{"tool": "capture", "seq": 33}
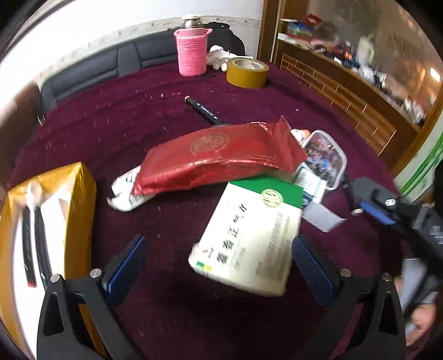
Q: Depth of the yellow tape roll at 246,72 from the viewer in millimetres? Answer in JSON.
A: {"value_mm": 327}
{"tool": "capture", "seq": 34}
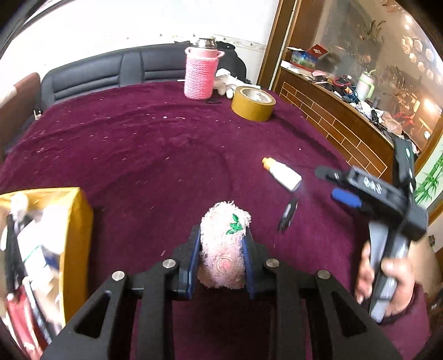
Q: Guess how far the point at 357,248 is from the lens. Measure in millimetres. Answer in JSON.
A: {"value_mm": 197}
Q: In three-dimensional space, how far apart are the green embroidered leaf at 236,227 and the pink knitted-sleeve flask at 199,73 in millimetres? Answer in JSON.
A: {"value_mm": 389}
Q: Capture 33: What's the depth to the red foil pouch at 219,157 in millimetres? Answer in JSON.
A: {"value_mm": 141}
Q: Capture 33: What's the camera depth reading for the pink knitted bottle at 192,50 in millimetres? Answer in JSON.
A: {"value_mm": 327}
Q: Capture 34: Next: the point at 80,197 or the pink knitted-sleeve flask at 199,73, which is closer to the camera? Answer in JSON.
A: {"value": "point at 80,197"}
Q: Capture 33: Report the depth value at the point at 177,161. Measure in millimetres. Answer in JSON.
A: {"value_mm": 153}
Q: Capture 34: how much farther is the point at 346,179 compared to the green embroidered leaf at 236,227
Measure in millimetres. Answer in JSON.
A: {"value_mm": 42}
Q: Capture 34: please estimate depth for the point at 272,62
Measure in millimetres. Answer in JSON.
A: {"value_mm": 1218}
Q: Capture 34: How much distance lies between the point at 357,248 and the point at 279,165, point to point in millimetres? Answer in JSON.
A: {"value_mm": 194}
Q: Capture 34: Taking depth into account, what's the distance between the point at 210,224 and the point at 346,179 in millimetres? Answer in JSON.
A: {"value_mm": 160}
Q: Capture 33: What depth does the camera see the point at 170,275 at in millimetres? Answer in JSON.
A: {"value_mm": 138}
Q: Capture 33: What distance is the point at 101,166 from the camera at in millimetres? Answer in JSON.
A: {"value_mm": 206}
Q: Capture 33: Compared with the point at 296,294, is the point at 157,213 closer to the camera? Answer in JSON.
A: {"value": false}
